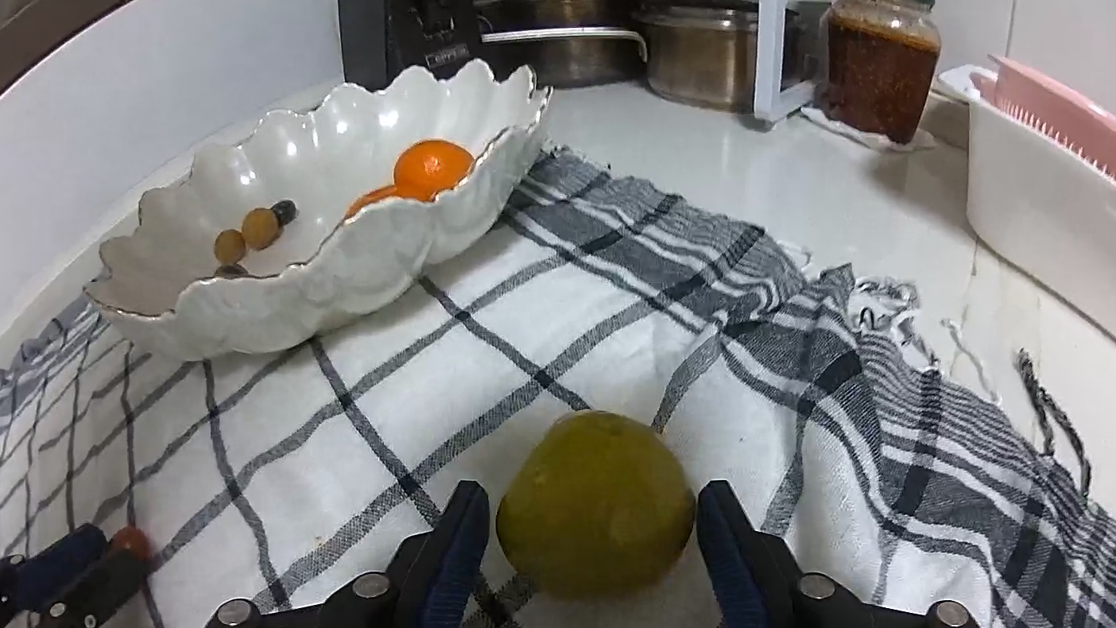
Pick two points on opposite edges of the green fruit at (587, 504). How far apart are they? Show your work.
Actual size ~ 4.0 cm
Edge pixels: (529, 454), (667, 572)
Apparent size = sqrt((667 - 529)**2 + (572 - 454)**2) = 182 px
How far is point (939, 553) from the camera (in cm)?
11.3
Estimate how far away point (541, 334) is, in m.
0.195
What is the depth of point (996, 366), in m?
0.167
